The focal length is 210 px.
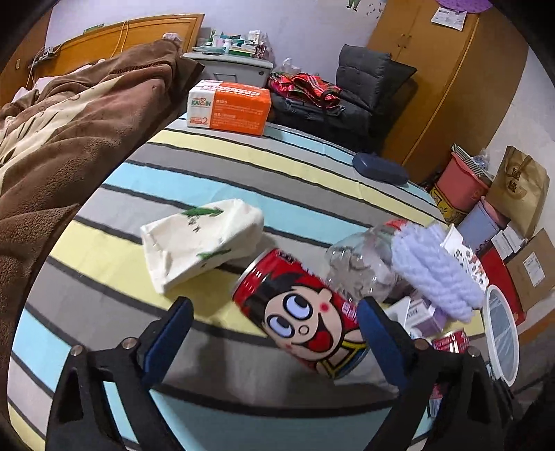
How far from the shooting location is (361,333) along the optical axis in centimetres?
10.0

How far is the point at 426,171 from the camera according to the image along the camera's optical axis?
2.631ft

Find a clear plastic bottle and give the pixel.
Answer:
(361,267)

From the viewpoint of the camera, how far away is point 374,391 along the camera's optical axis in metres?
0.125

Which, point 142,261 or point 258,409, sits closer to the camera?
point 258,409

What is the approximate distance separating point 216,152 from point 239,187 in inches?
3.00

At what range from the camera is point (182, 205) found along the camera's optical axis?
0.621 ft

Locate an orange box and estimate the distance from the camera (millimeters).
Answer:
[229,108], 272 millimeters

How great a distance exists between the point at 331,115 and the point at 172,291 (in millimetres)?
847

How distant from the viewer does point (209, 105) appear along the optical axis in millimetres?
263

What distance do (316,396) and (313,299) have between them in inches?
3.05

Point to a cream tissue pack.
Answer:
(201, 243)

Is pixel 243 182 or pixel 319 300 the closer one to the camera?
pixel 319 300

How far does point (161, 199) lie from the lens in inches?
7.33

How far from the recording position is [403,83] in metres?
0.570

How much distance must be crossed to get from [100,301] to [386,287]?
0.683 ft

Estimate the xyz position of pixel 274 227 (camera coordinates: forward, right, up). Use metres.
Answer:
(0.205, 0.000, 0.011)

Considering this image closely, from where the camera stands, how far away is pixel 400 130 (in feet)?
2.470

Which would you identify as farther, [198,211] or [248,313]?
[198,211]

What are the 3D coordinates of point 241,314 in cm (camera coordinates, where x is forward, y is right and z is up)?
(14.4, -2.3, -5.3)
